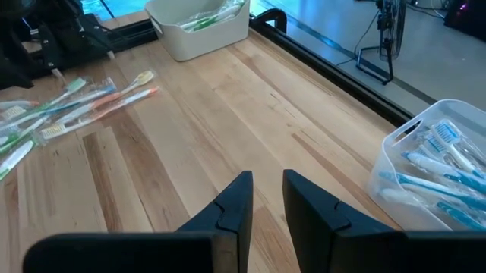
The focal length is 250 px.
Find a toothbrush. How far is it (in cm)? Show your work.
Position in the image: (144, 78)
Endpoints: (62, 122), (152, 73)
Apparent span = √((152 - 62)² + (122 - 73)²) = 102 px
True span ≈ 17.0 cm
Distance = focal length × true span / apparent span = 250 × 17.0 / 102 = 41.7 cm
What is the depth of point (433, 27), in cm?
224.6
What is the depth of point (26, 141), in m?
0.370
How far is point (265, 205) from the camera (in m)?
0.298
